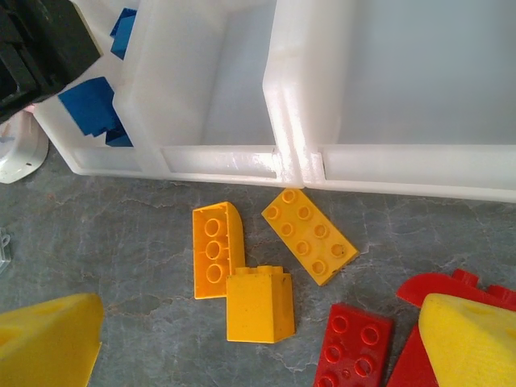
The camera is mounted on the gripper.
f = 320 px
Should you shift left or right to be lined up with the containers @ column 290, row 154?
Right.
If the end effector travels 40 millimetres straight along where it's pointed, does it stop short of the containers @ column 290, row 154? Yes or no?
Yes.
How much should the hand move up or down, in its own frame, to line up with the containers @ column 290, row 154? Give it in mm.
13 millimetres up.
